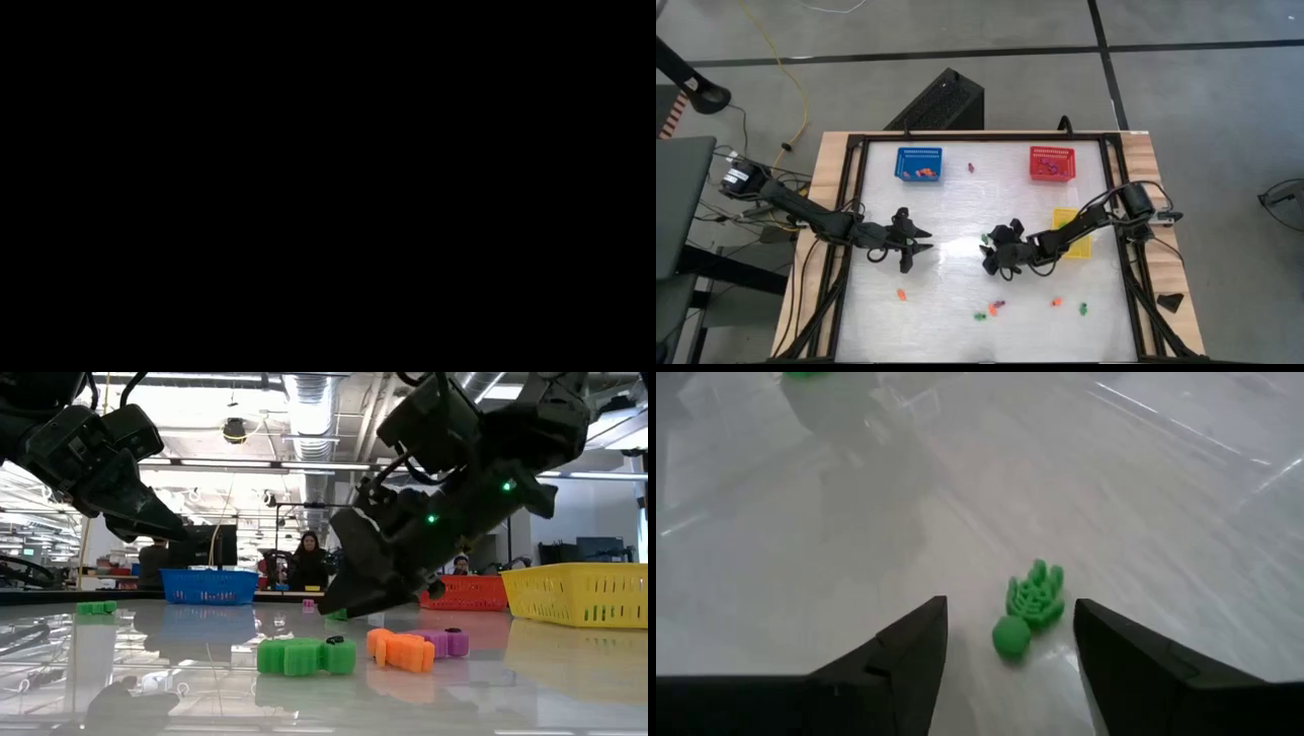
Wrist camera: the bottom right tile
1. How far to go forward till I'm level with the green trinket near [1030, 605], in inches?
Still 0.3 inches.
